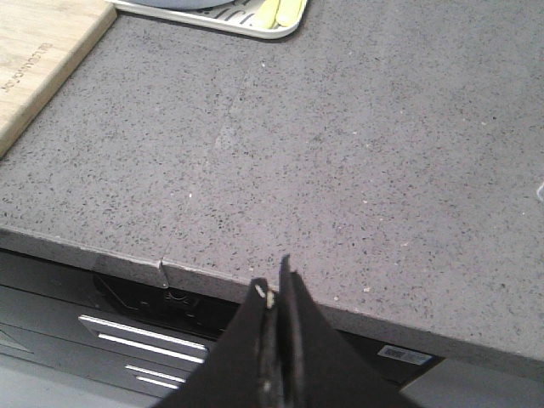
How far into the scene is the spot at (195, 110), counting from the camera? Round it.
Close to 15 inches.
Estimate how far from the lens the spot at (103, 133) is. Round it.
Estimated at 14 inches.
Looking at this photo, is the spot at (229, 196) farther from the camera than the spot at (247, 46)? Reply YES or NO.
NO
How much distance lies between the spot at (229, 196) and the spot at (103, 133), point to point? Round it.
They're about 5 inches apart.
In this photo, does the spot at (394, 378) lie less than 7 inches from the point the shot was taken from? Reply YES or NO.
NO
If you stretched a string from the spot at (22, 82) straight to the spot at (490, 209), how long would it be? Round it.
That's roughly 16 inches.
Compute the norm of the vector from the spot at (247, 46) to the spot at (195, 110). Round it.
Somewhere around 4 inches.
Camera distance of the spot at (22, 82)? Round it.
Estimated at 15 inches.
